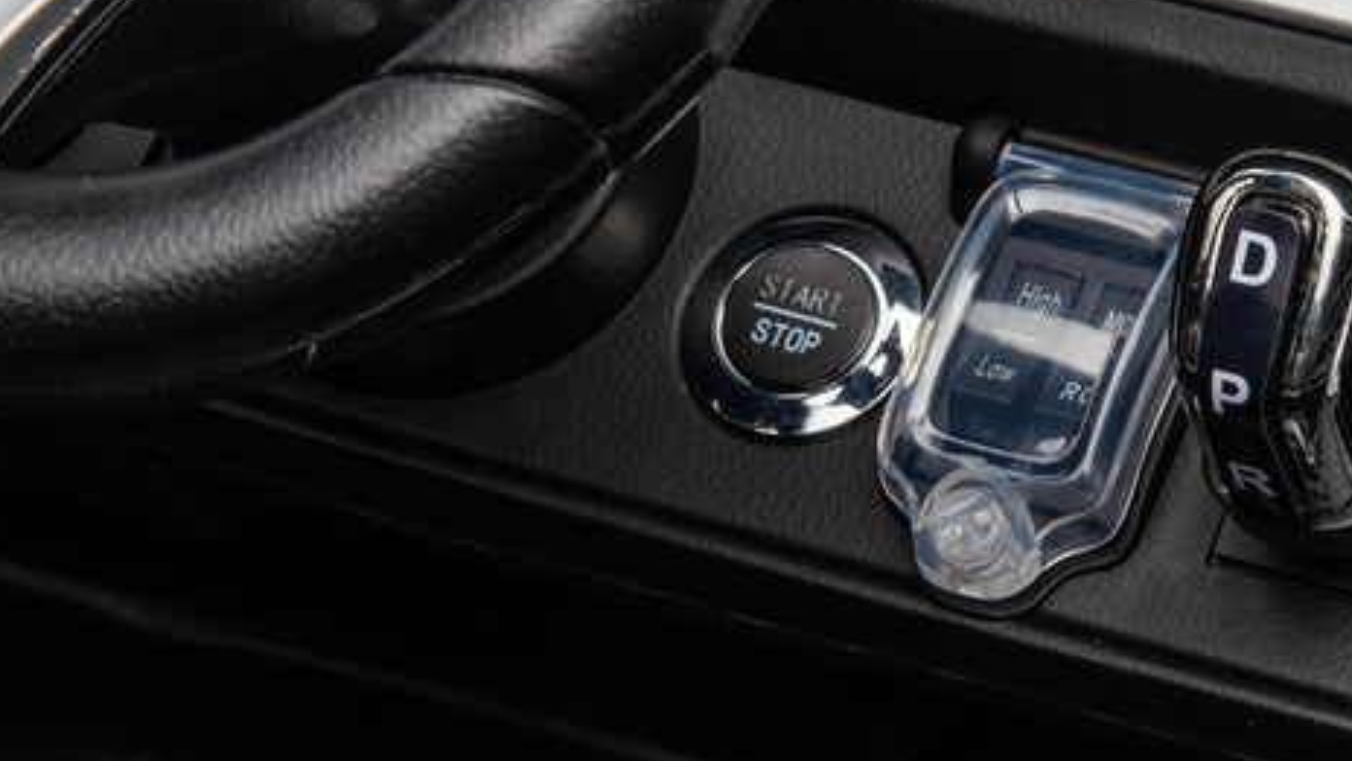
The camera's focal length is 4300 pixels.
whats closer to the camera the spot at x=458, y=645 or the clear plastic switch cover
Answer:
The clear plastic switch cover.
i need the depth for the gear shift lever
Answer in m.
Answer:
0.433 m.
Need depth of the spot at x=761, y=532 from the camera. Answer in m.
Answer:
0.495 m.
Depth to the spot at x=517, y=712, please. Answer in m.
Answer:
0.641 m.
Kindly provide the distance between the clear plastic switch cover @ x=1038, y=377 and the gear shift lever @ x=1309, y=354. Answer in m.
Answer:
0.060 m.
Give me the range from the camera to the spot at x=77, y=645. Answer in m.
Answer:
0.658 m.
